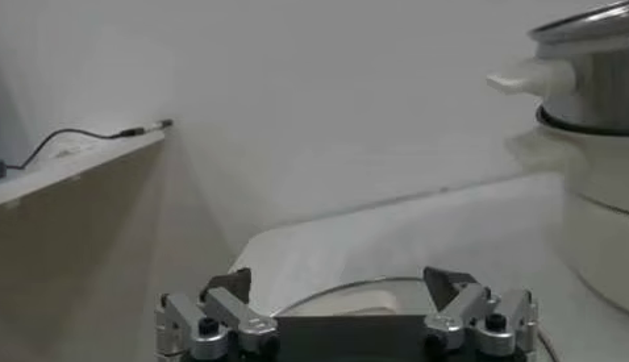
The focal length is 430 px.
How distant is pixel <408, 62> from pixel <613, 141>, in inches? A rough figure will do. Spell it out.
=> Sixteen inches
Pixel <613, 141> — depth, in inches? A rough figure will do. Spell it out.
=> Eleven inches
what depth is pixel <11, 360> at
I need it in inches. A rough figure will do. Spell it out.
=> Thirty-six inches
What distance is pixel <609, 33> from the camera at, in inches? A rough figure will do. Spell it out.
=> Ten inches
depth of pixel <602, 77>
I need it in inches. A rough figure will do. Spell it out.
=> Eleven inches
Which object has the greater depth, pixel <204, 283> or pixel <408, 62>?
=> Pixel <204, 283>
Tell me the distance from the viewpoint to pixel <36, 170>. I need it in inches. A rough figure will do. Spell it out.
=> Twenty-one inches
